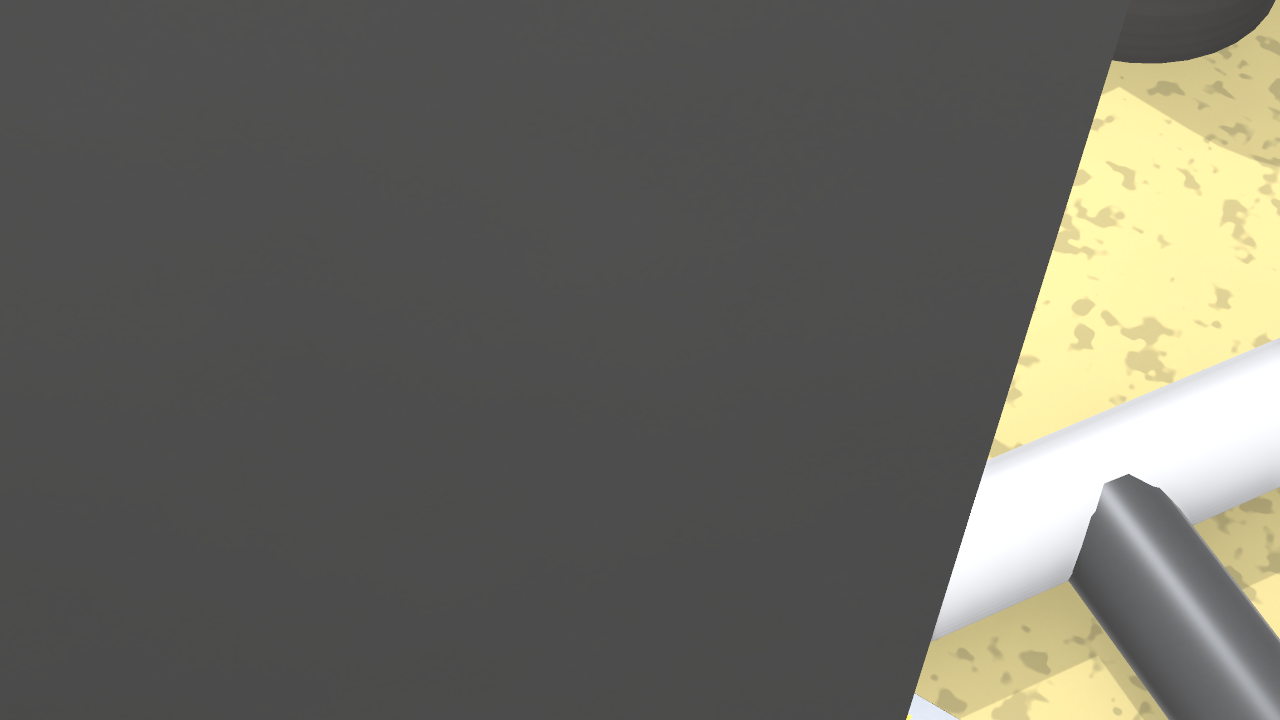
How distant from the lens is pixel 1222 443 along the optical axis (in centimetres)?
46.9

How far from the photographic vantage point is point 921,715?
1.500ft

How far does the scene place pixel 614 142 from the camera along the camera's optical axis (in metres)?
0.213

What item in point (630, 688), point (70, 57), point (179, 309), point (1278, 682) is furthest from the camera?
point (1278, 682)

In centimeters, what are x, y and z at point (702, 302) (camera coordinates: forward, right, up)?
(23.1, 0.6, 0.5)

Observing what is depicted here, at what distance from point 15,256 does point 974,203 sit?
87 mm

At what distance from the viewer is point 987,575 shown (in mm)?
451

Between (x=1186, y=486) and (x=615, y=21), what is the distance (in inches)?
11.41

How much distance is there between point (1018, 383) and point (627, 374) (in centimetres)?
27.7

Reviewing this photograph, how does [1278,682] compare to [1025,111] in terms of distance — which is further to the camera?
[1278,682]

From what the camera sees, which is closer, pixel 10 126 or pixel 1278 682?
pixel 10 126

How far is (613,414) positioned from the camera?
0.245m

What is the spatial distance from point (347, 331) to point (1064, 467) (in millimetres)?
252

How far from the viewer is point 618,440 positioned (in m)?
0.248

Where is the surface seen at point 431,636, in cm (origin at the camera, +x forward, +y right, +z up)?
(27.8, -2.3, -3.1)

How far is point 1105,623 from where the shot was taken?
1.504ft

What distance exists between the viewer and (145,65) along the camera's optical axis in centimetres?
20.4

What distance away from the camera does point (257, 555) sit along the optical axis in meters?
0.264

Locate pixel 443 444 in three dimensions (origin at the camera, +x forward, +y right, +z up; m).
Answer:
(0.248, -0.020, -0.009)

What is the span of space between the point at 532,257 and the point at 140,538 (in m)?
0.062

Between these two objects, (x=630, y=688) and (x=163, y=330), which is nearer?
(x=163, y=330)

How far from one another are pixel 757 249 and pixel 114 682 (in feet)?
0.342

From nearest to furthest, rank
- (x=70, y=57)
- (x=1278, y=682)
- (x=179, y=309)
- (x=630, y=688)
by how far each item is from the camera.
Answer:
(x=70, y=57)
(x=179, y=309)
(x=630, y=688)
(x=1278, y=682)
